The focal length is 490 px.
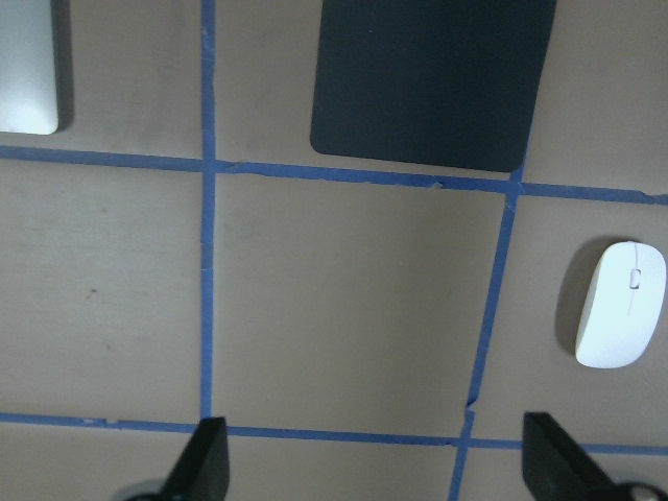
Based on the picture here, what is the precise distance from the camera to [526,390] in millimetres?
437

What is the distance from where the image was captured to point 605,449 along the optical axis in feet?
1.50

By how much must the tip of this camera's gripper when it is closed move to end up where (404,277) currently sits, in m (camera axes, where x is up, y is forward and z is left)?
(0.036, 0.242, -0.045)

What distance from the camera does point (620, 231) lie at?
1.290 ft

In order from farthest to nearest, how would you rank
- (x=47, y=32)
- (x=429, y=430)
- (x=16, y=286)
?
(x=429, y=430) → (x=16, y=286) → (x=47, y=32)

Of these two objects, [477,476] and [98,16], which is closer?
[98,16]

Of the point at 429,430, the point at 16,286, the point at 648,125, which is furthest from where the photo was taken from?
the point at 429,430

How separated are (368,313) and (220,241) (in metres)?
0.14

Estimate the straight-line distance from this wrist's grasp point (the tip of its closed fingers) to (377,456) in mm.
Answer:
326

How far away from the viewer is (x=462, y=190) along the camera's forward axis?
1.251ft

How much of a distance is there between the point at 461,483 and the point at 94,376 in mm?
354

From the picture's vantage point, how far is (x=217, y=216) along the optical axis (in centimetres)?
38.5

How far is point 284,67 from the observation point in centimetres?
35.2

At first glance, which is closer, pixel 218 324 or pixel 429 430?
pixel 218 324

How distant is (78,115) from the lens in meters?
0.36

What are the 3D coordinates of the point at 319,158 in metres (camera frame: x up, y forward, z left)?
(0.071, 0.372, 0.012)

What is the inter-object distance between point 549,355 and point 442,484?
16.3 cm

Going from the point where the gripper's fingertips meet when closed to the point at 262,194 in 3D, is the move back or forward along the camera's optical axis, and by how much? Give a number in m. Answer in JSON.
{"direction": "forward", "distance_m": 0.220}

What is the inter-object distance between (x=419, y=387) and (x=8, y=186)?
0.38 m

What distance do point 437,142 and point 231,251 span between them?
184mm

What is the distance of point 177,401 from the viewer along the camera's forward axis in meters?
0.43

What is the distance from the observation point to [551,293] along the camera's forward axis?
16.09 inches

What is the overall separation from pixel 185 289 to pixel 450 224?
223 mm

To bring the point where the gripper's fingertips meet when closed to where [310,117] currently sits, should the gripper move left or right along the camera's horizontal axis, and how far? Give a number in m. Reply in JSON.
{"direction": "left", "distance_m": 0.031}

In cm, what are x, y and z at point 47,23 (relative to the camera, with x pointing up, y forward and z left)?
(15.9, 33.7, 20.2)

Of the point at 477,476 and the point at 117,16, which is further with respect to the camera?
the point at 477,476

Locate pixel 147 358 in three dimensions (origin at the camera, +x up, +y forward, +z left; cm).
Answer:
(-9.4, 42.1, 16.3)
